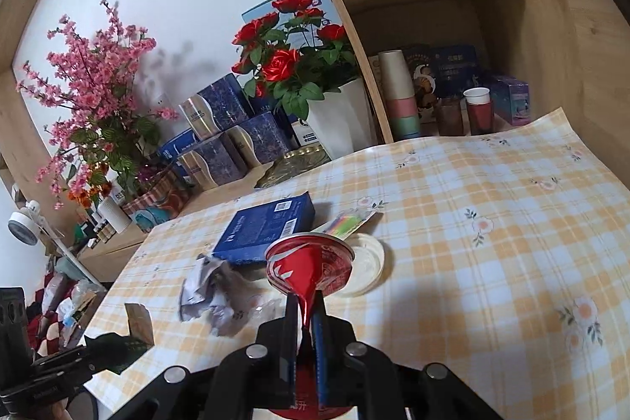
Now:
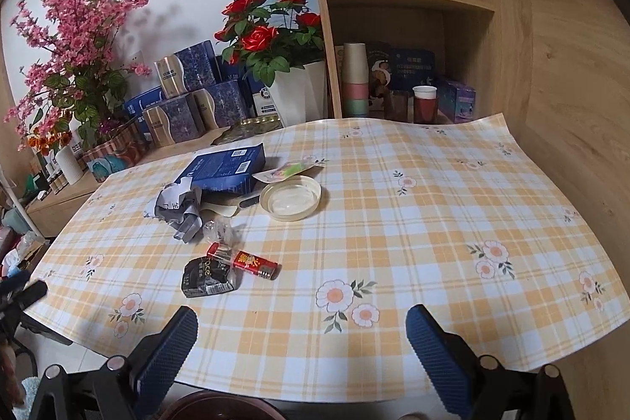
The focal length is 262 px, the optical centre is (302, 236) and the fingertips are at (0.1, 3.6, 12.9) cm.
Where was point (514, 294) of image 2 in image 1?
[600, 366]
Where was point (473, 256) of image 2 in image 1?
[562, 324]
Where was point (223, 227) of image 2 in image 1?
[273, 307]
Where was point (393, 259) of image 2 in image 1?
[473, 347]
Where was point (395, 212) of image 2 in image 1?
[474, 273]
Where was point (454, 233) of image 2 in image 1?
[542, 295]
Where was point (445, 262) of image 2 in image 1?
[532, 339]
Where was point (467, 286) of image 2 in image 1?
[553, 368]
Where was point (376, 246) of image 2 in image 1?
[453, 329]
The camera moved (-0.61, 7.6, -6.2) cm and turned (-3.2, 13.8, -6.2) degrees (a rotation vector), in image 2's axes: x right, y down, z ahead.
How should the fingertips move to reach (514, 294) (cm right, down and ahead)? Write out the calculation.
In image 1: (600, 366)
Lens distortion: too large to triangulate
Estimated depth ≈ 21.4 cm
Right of the camera ≈ 23.6 cm
Down from the camera ≈ 6.5 cm
From the fingertips = (right, down, depth) − fingertips = (23.6, 6.5, 21.4) − (0.1, 3.6, 12.9) = (23.5, 2.9, 8.5) cm
Is that point where the fingertips would close? no
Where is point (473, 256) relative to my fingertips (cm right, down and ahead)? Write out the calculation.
In image 1: (562, 324)
Lens distortion: too large to triangulate
Estimated depth ≈ 26.4 cm
Right of the camera ≈ 20.5 cm
Down from the camera ≈ 2.4 cm
From the fingertips = (right, down, depth) − fingertips = (20.5, 2.4, 26.4) − (0.1, 3.6, 12.9) = (20.4, -1.2, 13.5) cm
Is that point where the fingertips would close? no
